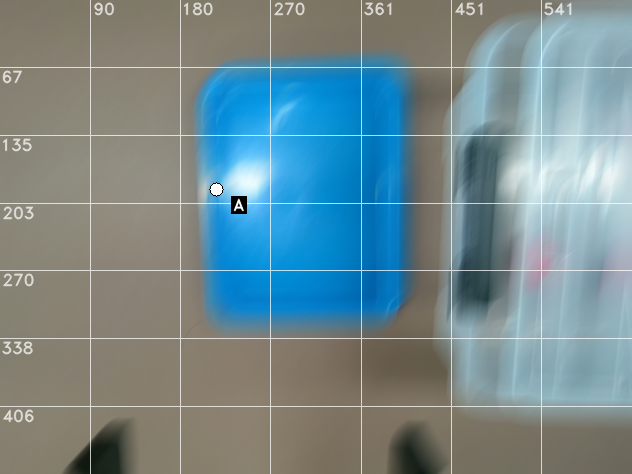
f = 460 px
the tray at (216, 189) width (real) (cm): 27
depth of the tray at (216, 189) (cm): 61
